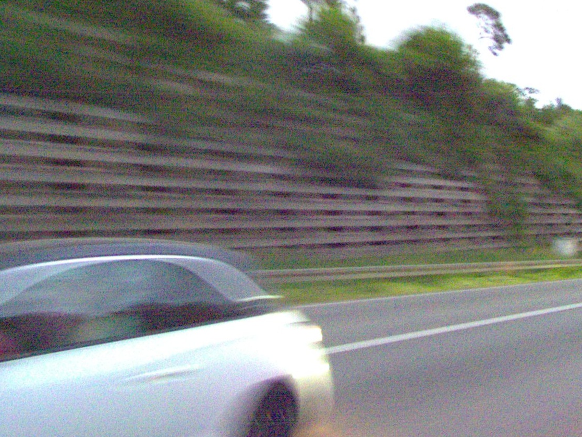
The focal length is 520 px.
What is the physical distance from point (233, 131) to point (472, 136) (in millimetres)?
14910

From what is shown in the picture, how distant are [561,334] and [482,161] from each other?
2057 cm

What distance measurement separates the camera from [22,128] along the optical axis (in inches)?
509

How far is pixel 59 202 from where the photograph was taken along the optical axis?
43.1 feet

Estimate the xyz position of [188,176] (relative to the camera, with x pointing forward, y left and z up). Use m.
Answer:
(15.63, 3.10, 1.19)

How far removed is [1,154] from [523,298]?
13499 mm

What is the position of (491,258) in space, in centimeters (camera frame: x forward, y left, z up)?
(2247, -873, -168)

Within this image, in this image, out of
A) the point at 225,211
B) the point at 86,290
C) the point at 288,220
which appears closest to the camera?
the point at 86,290

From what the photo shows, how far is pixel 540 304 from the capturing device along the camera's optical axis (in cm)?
1202

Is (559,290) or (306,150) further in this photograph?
(306,150)

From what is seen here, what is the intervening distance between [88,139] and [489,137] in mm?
21209

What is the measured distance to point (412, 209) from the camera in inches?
895

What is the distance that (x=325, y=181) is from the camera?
1936 cm

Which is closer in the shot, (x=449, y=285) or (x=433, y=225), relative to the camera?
(x=449, y=285)

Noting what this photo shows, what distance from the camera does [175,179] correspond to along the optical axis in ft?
50.5

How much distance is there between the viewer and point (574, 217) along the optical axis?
33762mm

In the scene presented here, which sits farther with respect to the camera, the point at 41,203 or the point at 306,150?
the point at 306,150

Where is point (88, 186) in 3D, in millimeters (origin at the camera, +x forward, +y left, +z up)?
(14097, 5483, 823)

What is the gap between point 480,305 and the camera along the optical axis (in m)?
11.8

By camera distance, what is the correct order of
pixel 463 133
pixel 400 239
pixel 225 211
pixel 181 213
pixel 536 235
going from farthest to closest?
1. pixel 536 235
2. pixel 463 133
3. pixel 400 239
4. pixel 225 211
5. pixel 181 213

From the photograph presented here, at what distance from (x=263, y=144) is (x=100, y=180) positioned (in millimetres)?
5810

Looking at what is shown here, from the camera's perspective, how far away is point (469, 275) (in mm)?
17570

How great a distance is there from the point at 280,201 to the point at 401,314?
27.2 feet
